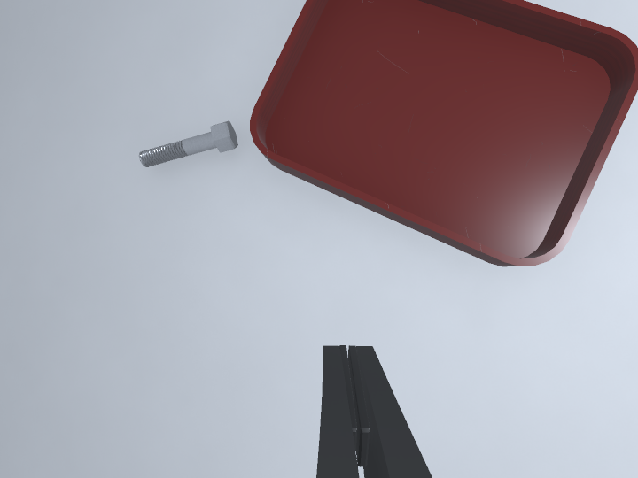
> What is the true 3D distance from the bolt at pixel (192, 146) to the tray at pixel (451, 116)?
Somewhere around 15.0 cm.
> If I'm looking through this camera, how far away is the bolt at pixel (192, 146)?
I'd say 20.4 cm.
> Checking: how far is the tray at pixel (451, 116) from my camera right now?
The camera is 19.5 cm from the tray at pixel (451, 116).
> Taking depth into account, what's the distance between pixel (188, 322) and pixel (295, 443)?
They're about 9.2 cm apart.
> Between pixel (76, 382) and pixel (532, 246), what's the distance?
I'd say 27.6 cm.
